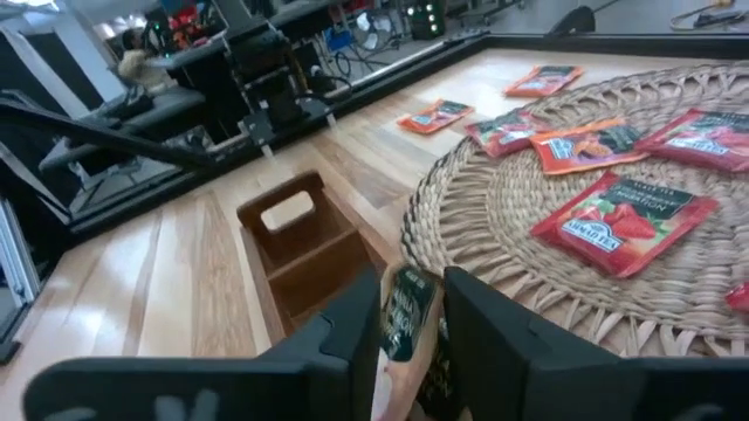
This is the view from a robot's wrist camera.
finger-to-green-topped sachet seen at (404,310) gap:
3 centimetres
